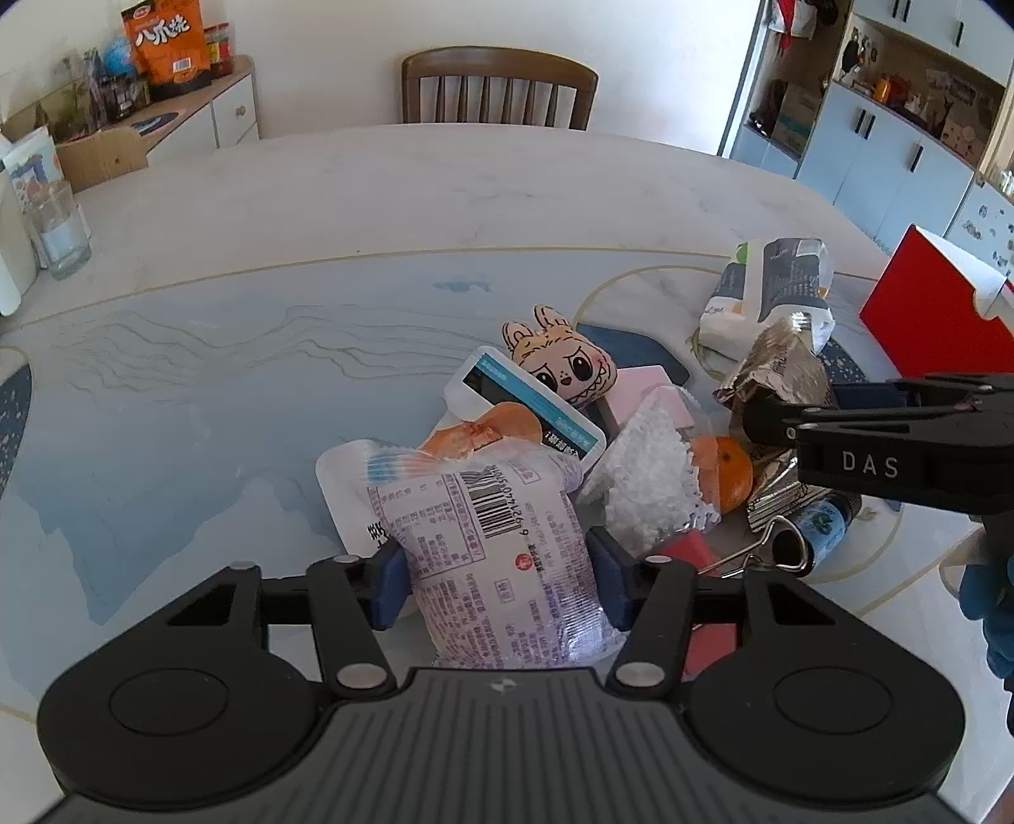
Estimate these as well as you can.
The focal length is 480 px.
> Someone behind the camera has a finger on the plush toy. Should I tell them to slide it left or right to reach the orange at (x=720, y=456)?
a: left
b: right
b
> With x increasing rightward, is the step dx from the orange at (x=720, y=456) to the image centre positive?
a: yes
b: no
b
